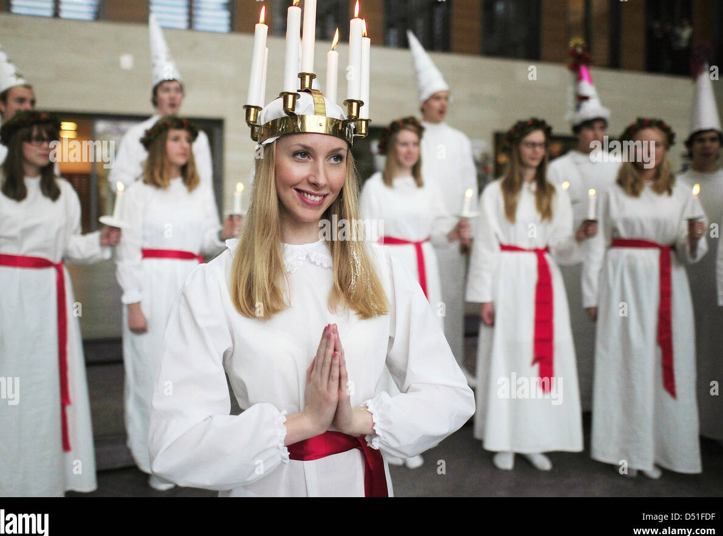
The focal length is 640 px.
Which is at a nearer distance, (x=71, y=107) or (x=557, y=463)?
(x=557, y=463)

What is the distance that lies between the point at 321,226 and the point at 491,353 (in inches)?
99.1

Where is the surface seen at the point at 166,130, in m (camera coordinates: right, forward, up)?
(-1.12, 3.64, 0.79)

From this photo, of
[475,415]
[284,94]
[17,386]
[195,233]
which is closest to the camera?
[284,94]

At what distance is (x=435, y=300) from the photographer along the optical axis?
163 inches

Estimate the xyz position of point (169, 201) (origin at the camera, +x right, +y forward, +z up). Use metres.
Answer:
(-1.11, 3.66, 0.38)

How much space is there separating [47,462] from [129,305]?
89 cm

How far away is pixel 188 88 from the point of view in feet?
26.2

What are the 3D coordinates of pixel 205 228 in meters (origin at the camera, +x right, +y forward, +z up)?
(-0.93, 3.77, 0.24)

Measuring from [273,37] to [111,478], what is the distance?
631cm

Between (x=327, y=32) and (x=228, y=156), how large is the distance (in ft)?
7.68

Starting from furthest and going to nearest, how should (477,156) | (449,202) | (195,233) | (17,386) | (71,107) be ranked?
(477,156)
(71,107)
(449,202)
(195,233)
(17,386)

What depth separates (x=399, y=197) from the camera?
13.7 feet

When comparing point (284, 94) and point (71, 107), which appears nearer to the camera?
point (284, 94)

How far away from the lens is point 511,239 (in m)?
3.97

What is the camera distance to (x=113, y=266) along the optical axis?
7.84m

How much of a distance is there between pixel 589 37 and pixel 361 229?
31.8 feet

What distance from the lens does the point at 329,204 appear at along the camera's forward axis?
64.5 inches

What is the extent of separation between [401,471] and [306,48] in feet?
9.59

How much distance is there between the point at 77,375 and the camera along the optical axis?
3.29 meters

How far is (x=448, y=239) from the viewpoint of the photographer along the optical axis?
411cm

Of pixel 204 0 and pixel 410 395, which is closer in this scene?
pixel 410 395

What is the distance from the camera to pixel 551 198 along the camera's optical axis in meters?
3.98
